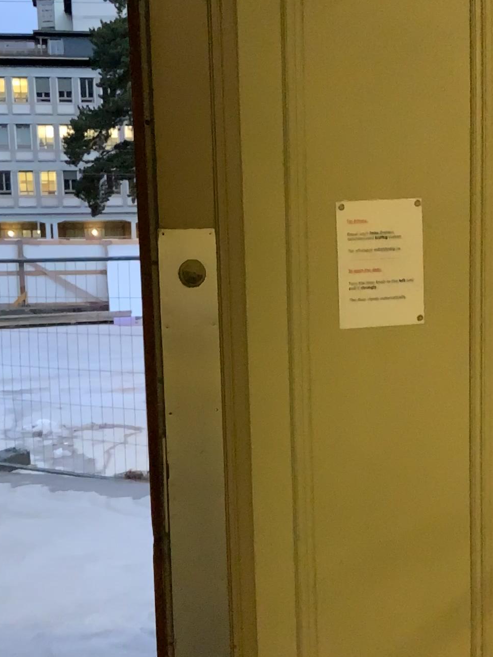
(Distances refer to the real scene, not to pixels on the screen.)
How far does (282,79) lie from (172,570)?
1.14 metres

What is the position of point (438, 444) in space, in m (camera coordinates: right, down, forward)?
(0.47, 0.28, 1.97)

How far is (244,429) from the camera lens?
1858 millimetres

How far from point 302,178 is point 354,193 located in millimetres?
133

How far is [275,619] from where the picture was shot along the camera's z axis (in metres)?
1.90

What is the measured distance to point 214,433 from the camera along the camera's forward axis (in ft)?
6.03

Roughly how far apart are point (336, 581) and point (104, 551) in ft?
9.05

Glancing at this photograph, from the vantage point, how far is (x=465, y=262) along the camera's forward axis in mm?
1940

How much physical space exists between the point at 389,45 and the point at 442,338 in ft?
2.27

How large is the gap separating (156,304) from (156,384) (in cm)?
18

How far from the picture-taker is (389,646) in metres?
1.97

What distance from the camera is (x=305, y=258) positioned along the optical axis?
186 cm

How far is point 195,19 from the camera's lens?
1.77m

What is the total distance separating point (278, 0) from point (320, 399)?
90 centimetres

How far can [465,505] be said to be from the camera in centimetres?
199

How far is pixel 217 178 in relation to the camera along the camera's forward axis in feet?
5.93

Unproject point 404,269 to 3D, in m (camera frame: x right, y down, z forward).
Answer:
(0.37, -0.14, 1.92)

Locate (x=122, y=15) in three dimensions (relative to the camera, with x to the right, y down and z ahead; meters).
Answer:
(-0.28, -0.72, 1.87)
